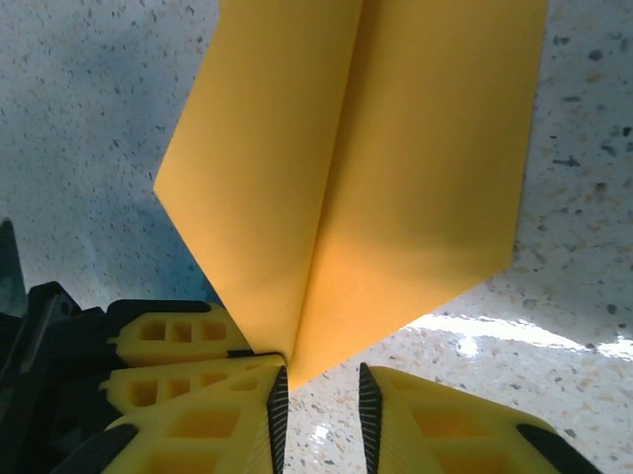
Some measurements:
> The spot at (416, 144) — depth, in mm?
The depth is 106 millimetres.
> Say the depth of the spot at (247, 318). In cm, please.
Looks like 13.6 centimetres.
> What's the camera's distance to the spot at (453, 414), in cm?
6.9 centimetres or so.
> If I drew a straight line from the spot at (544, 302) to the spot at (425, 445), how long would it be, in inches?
Estimated: 2.6 inches.
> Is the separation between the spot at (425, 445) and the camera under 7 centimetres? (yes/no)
yes
